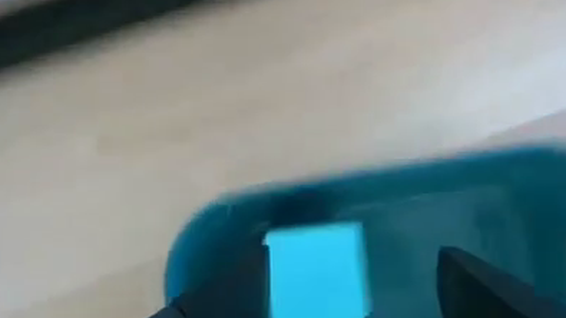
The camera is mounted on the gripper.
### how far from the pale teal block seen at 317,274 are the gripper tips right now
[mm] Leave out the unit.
56

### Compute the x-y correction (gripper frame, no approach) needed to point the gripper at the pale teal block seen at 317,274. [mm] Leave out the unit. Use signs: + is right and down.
-8, 28

